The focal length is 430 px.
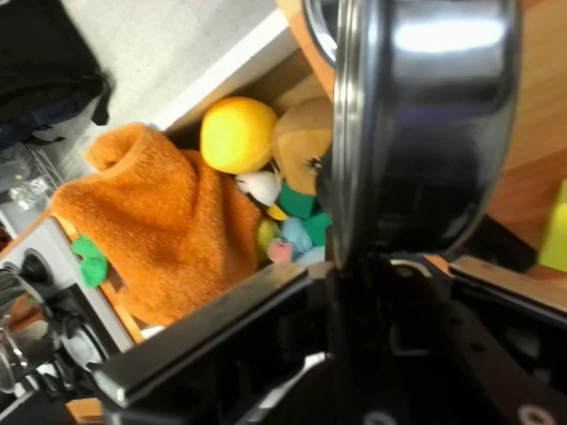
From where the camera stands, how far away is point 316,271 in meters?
0.130

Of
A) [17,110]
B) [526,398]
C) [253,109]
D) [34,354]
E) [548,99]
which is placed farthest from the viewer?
[17,110]

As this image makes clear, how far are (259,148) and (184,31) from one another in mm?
779

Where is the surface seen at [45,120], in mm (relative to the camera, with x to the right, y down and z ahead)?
(-674, -261, 1232)

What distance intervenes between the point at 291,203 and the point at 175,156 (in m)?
0.106

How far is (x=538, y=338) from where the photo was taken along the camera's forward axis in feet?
0.348

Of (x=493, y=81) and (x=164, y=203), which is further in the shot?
(x=164, y=203)

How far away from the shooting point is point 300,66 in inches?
13.49

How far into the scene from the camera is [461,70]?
0.082 m

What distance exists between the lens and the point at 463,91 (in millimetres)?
83

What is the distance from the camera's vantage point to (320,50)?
240mm

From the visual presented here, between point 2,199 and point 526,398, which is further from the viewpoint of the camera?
point 2,199

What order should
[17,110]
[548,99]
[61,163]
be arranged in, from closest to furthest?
[548,99] < [17,110] < [61,163]

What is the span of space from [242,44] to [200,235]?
5.93 inches

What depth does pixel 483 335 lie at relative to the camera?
0.302ft

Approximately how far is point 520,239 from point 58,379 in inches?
22.59

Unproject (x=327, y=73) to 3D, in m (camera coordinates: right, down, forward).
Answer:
(0.025, -0.078, 0.244)

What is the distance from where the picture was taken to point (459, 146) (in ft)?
0.287

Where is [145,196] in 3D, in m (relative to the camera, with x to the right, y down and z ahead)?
(-0.122, -0.014, 0.386)

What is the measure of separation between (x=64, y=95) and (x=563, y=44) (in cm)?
122.3

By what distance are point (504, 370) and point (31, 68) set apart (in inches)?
51.24

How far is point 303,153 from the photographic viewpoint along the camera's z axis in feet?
1.041

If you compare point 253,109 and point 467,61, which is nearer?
point 467,61
